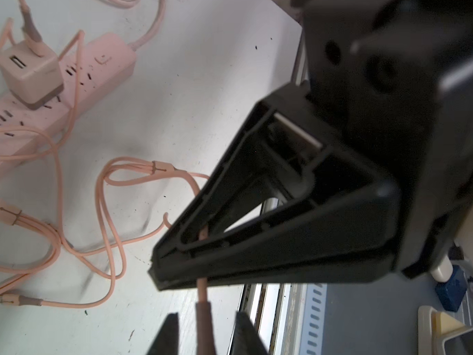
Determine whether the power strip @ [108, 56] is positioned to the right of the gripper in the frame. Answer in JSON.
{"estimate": false}
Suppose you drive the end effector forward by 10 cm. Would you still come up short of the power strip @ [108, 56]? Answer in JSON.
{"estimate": true}
